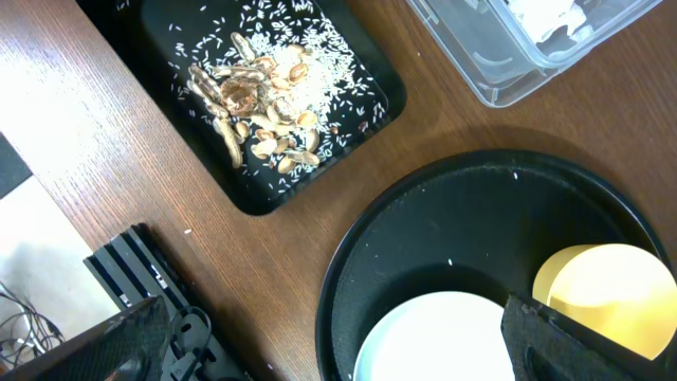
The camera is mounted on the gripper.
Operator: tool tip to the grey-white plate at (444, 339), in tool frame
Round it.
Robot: 11 cm right, then 22 cm down, then 18 cm forward
